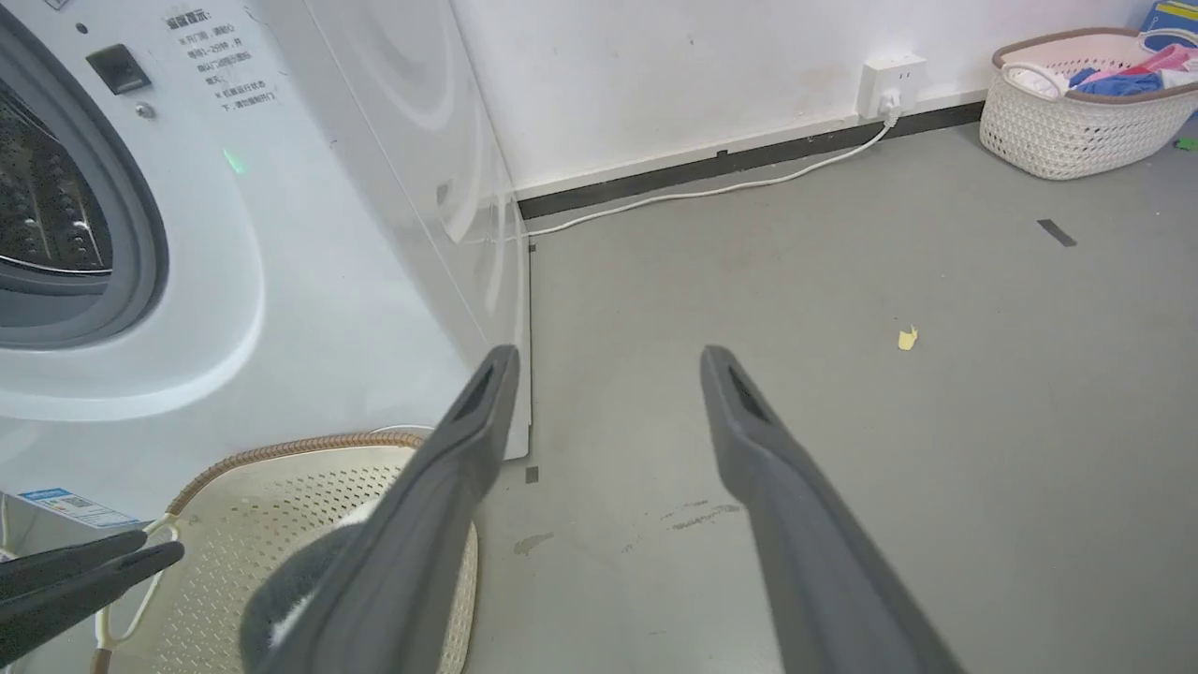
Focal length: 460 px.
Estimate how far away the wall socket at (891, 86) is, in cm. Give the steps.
True span ~ 11.2 cm
Endpoints: (859, 90), (924, 83)
Span in pixels = sqrt((924 - 859)**2 + (90 - 83)**2) = 65 px
Depth = focal length * true span / span in pixels = 460 * 11.2 / 65 = 79.3 cm
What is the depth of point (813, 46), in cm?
73.9
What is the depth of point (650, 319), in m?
0.694
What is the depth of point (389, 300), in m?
0.342
